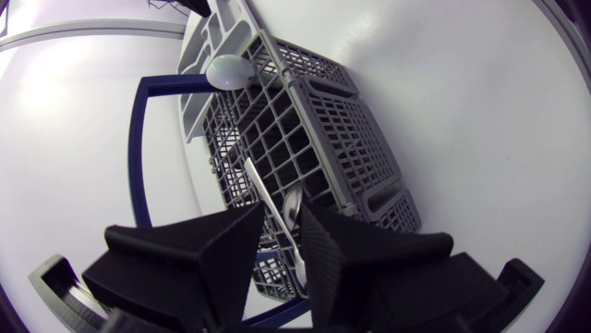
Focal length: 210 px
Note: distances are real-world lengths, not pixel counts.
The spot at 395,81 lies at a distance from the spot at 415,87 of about 22 mm.
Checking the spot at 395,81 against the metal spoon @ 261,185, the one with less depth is the metal spoon @ 261,185.
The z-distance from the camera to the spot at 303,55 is 176 mm.
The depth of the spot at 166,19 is 992 mm.
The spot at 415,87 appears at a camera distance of 173 mm.
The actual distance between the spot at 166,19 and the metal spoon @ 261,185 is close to 1425 mm.
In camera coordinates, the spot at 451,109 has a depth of 148 mm.
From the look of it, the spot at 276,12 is 308 mm from the camera.
